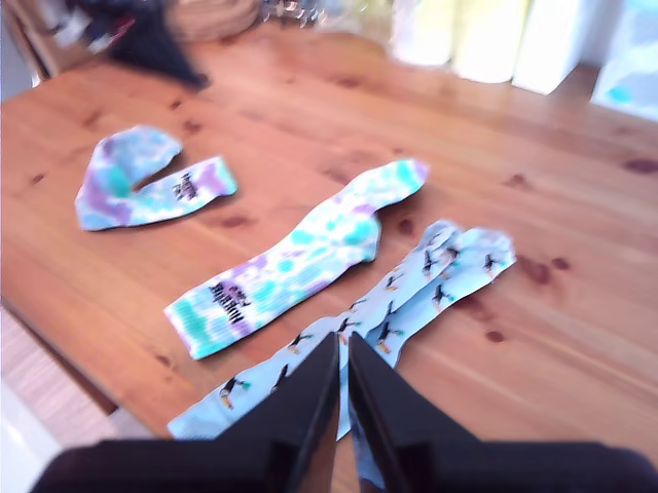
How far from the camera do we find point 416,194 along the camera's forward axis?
1.709ft

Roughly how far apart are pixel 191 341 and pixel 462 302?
236mm

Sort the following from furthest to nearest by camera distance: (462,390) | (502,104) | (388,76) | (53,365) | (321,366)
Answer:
(388,76), (502,104), (53,365), (462,390), (321,366)

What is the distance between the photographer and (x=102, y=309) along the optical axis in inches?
17.28

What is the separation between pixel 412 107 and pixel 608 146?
9.72 inches

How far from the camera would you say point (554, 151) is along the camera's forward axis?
1.829 feet

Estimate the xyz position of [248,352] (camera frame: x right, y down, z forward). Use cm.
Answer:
(-7.5, 8.8, 39.6)

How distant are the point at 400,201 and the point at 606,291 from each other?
21.5 cm

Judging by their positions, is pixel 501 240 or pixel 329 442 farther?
pixel 501 240

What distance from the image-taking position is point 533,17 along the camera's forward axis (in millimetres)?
601

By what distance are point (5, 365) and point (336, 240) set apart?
31.3 centimetres

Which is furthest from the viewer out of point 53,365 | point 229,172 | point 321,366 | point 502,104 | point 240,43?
point 240,43

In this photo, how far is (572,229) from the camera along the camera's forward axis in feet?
1.54

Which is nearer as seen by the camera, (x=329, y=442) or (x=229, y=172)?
(x=329, y=442)

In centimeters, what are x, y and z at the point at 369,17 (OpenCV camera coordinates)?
(5.6, -38.7, 78.2)

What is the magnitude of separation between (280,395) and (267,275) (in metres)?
0.36

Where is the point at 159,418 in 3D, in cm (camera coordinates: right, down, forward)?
(-13.6, 13.1, 36.1)

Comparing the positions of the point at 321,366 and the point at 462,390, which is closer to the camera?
the point at 321,366

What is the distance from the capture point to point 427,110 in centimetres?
64.1

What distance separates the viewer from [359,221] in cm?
46.1

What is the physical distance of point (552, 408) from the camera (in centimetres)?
34.6

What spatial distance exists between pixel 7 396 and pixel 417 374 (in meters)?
0.33

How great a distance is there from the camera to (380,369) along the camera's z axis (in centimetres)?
10.6
